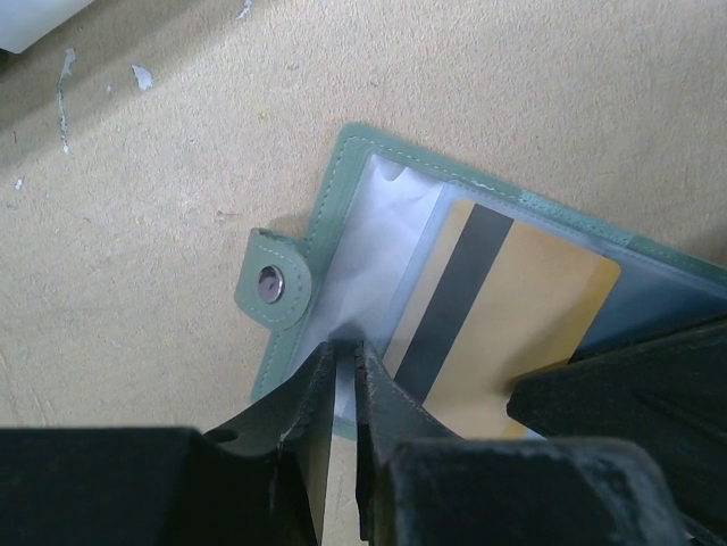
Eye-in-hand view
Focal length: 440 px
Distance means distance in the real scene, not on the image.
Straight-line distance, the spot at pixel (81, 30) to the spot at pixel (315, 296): 10.5 centimetres.
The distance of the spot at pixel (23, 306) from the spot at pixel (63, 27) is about 9.0 centimetres.
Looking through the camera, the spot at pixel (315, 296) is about 14.8 centimetres away.
